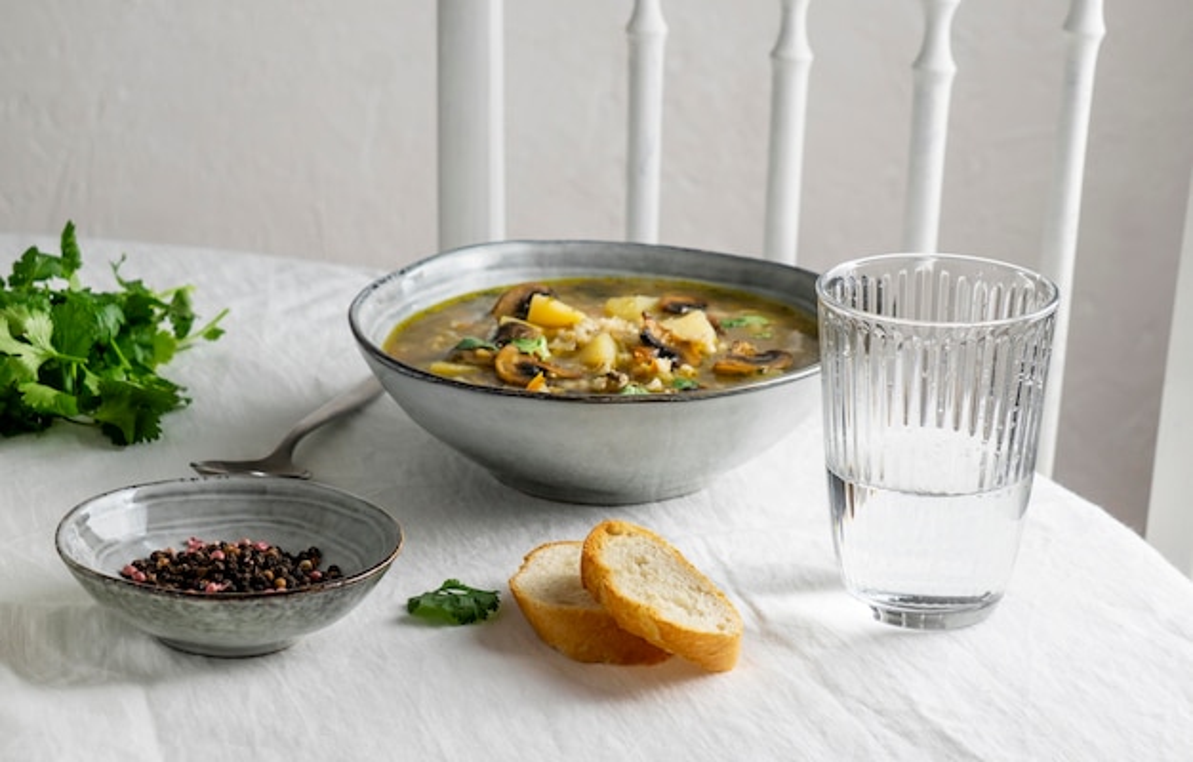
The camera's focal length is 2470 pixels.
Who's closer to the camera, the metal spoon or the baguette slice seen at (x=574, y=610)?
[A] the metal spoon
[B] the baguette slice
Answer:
B
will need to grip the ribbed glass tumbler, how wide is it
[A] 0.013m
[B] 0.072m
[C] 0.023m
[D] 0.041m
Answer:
B
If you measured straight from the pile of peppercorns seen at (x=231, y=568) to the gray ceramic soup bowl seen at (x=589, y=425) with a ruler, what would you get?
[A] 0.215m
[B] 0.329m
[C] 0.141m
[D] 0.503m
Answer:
C
